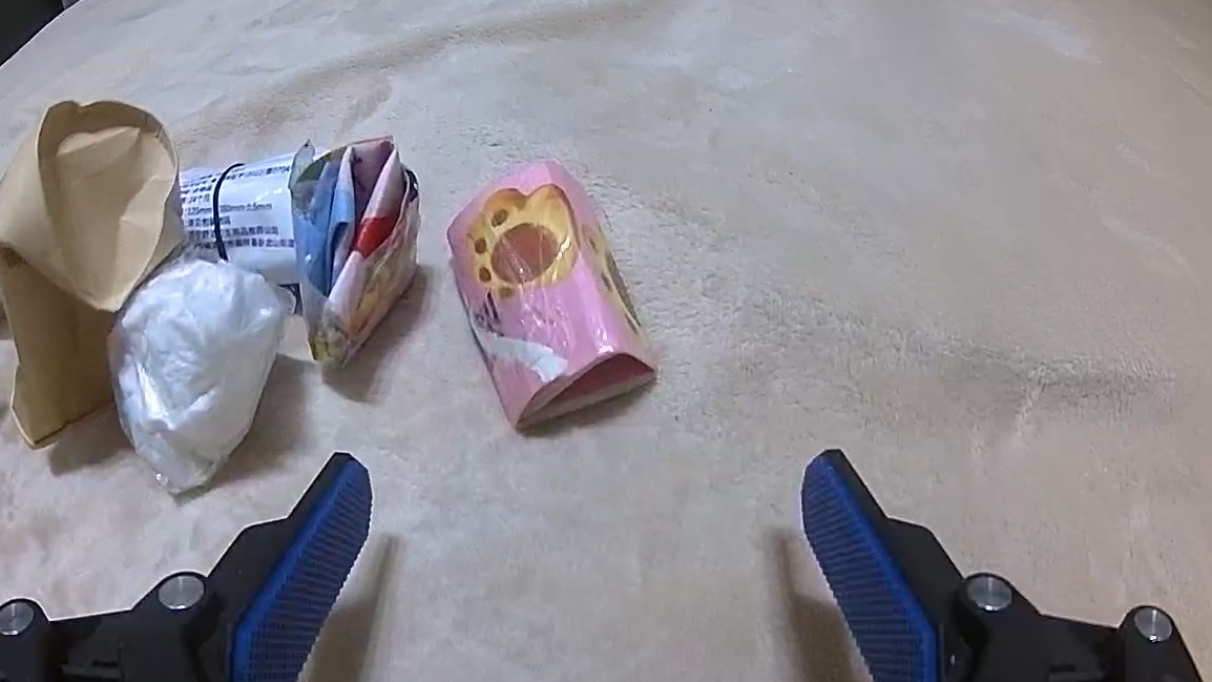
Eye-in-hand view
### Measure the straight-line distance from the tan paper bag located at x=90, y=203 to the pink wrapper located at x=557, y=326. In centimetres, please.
Approximately 11.8 cm.

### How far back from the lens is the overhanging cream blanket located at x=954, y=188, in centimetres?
19.7 cm or so.

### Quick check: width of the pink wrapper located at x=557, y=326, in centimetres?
Maybe 4.0 cm.

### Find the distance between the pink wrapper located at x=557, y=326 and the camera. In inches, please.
I'd estimate 5.8 in.

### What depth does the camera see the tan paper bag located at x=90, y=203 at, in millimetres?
It's roughly 119 mm from the lens.

